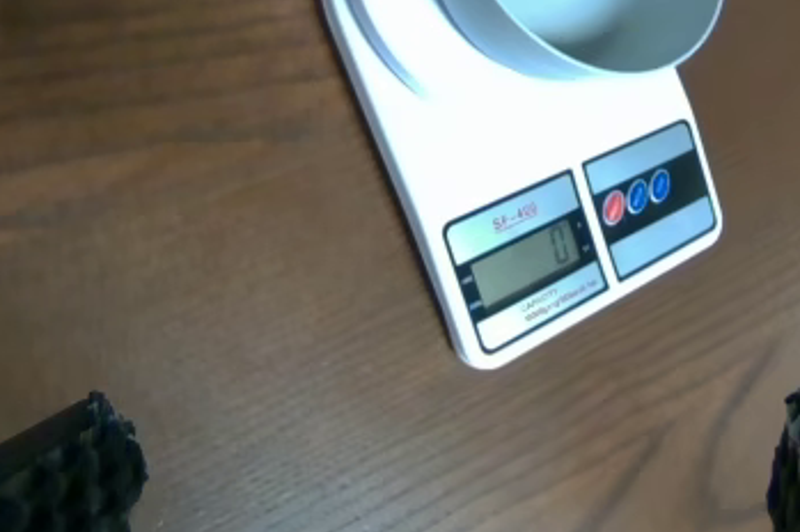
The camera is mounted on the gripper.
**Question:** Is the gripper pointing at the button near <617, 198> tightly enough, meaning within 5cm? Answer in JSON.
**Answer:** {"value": false}

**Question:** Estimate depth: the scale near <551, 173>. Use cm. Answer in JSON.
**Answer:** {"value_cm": 31.4}

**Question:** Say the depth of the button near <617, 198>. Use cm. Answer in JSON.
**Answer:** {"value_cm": 33.1}

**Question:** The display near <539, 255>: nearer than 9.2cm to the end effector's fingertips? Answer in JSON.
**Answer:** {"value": false}

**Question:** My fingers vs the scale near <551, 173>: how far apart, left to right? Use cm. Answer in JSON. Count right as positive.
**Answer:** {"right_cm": 3.8}

